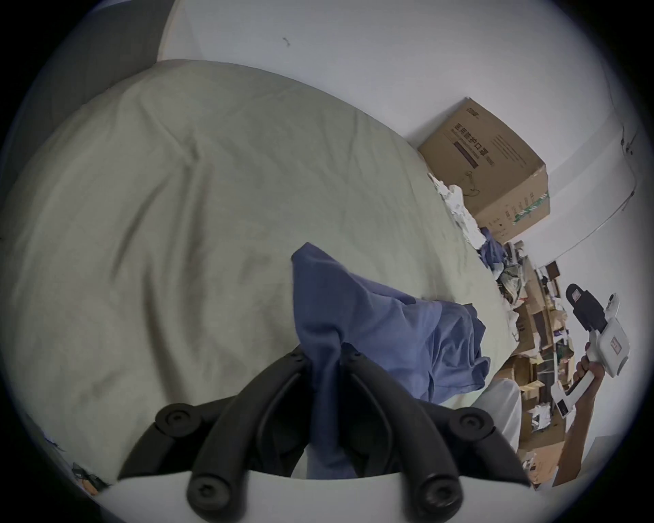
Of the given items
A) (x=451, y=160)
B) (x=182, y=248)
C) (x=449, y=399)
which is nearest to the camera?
(x=182, y=248)

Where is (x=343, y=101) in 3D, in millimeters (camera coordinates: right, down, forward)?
(77, -753, 703)

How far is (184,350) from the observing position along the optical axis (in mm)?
126

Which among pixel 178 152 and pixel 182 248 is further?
pixel 178 152

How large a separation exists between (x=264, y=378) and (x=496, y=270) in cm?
104.1

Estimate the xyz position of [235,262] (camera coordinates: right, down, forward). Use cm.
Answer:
(-9.4, 0.0, 18.4)

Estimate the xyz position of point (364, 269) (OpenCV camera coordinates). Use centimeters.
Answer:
(5.3, 1.0, 27.0)

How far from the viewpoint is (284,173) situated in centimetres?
27.6

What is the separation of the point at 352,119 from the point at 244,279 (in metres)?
0.71

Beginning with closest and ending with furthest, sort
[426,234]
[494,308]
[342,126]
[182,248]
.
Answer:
[182,248], [426,234], [342,126], [494,308]

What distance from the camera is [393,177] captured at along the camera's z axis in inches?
18.84

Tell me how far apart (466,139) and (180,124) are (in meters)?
1.14

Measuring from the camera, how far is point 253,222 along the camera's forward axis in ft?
0.70

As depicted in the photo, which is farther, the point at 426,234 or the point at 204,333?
the point at 426,234

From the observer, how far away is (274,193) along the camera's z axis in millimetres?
249

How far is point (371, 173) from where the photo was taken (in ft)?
1.38

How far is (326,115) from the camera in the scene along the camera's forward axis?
488mm

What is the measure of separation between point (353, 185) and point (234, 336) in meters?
0.32

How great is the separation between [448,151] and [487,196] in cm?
37.0

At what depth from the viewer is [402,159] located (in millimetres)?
636

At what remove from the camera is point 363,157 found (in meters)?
0.44

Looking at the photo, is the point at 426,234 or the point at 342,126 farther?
the point at 342,126

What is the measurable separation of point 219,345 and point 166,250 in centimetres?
10.7
